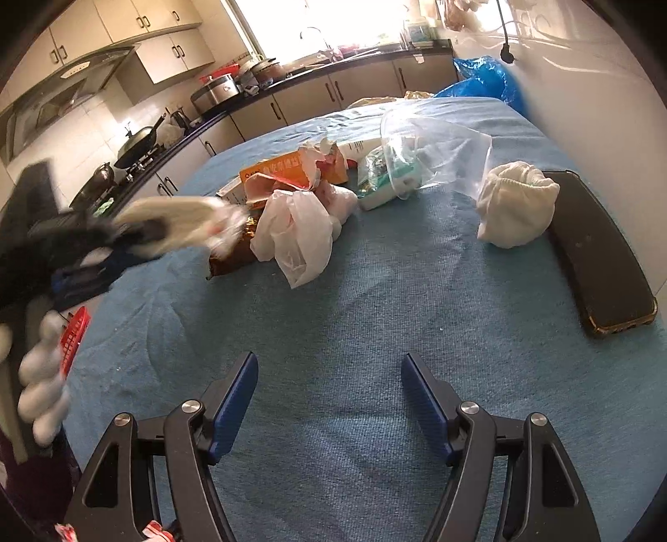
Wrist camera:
Prompt: How long would a straight line from the white plastic bag at (295, 228) to the torn orange box at (286, 166) be?
Response: Close to 11.6 cm.

Prompt: How wide does the white plastic bag at (295, 228) measure?
Response: About 5.4 cm across.

Prompt: how far away is the white balled cloth from the camera in this shot
Response: I'd estimate 11.3 cm.

